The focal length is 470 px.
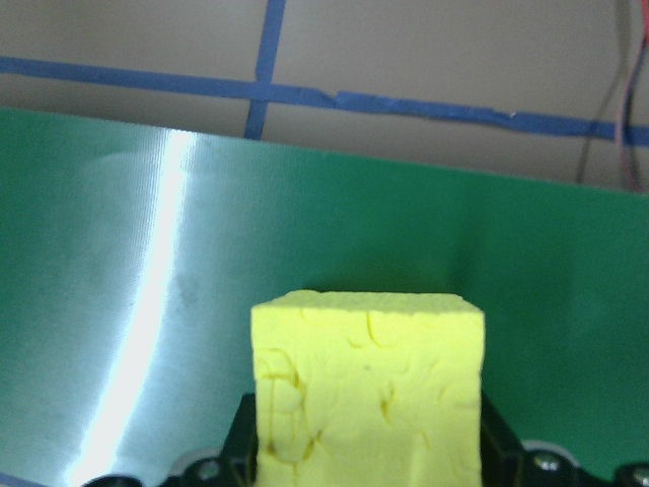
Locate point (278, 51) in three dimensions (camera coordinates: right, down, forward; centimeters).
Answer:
(-2.7, -10.3, 25.2)

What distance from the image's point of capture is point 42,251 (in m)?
0.199

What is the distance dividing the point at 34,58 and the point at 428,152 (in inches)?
9.38

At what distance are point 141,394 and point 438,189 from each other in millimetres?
143

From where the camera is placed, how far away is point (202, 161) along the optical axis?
7.32 inches

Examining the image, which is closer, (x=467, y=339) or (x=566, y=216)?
(x=467, y=339)

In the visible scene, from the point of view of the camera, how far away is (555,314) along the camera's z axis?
164mm

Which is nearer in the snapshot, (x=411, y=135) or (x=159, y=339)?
(x=159, y=339)

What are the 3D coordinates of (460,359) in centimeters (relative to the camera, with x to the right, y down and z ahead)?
(3.6, 3.1, 12.6)

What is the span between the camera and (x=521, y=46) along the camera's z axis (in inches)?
9.09

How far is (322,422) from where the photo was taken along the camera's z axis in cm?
12.9

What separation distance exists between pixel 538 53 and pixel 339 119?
0.338 ft

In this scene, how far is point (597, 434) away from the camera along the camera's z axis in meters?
0.162

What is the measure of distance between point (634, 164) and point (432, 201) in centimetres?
12.1

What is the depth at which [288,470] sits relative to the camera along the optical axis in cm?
13.0

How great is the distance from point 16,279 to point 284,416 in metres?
0.144

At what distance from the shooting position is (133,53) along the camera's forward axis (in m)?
0.267

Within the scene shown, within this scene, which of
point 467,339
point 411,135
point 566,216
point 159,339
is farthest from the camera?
point 411,135

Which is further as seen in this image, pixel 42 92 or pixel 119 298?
pixel 42 92

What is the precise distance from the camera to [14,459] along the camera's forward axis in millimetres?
196

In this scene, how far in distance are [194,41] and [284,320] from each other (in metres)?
0.196

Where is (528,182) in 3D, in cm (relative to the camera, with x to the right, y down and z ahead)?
(7.0, -2.1, 16.5)

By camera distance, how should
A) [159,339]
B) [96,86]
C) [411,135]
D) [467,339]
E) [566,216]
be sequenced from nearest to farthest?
[467,339] < [566,216] < [159,339] < [411,135] < [96,86]
